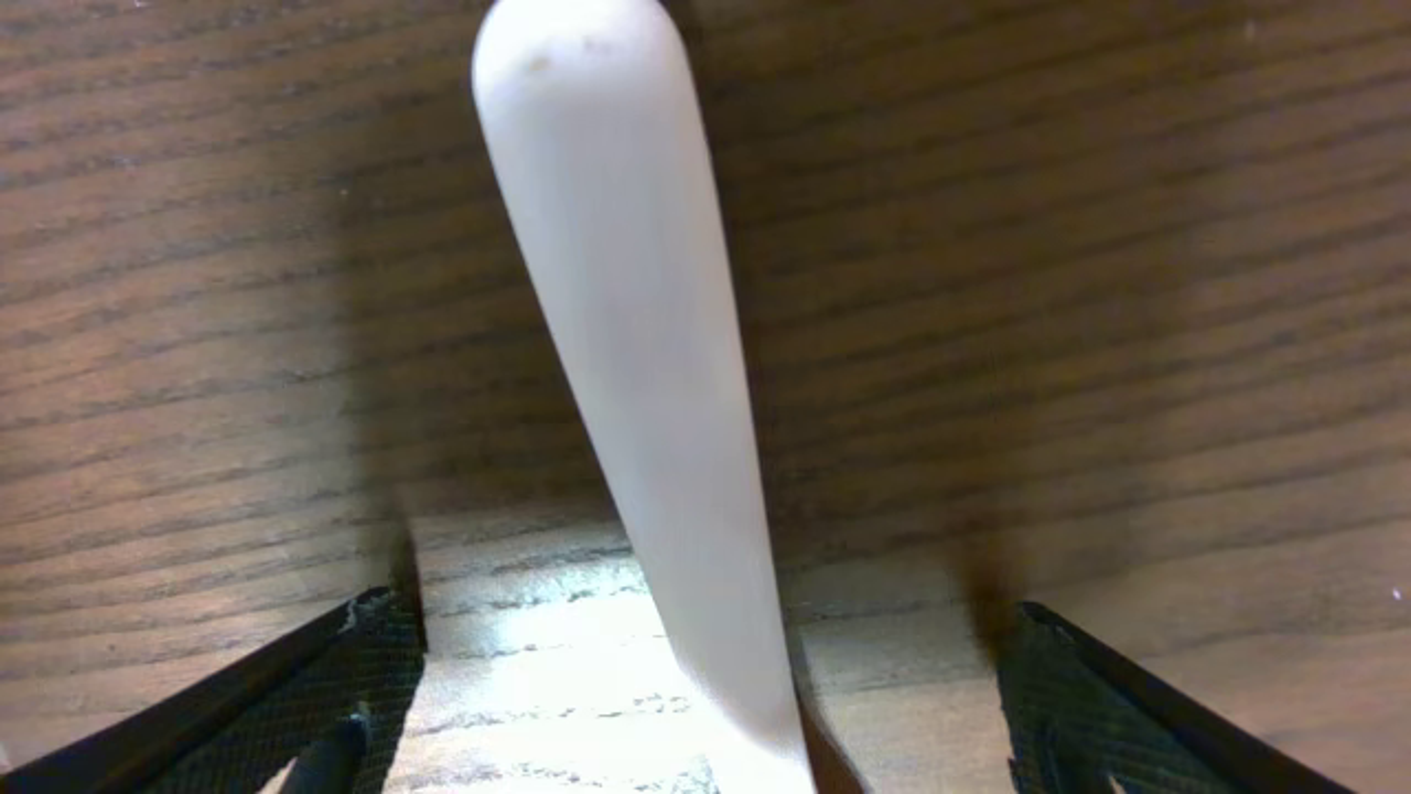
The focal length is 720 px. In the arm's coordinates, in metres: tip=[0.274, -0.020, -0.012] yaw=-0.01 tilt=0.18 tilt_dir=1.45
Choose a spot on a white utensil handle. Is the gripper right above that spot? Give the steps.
White utensil handle: at (580, 73)
Where the gripper would land: (697, 656)
Offset right in the picture ≈ -0.012 m
Offset up in the picture ≈ 0.071 m
Picture right, in the arm's axes = (cos(yaw), sin(yaw)) = (cos(-0.01), sin(-0.01)) = (1.000, -0.010)
Picture up, in the arm's axes = (-sin(yaw), cos(yaw)) = (0.010, 1.000)
Move = offset right × picture right + offset up × picture up = -0.012 × (1.000, -0.010) + 0.071 × (0.010, 1.000) = (-0.011, 0.071) m
Target = tip + move = (0.274, -0.020) + (-0.011, 0.071) = (0.263, 0.051) m
Distance to move = √((-0.011)² + 0.071²) = 0.072 m
Lined up (within 0.02 m)? 0.072 ≥ 0.02, so no
